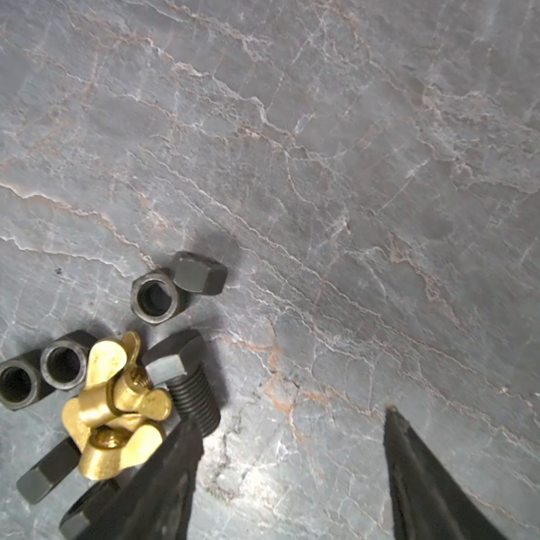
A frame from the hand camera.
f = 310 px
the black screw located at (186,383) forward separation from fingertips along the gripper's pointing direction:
2.9 cm
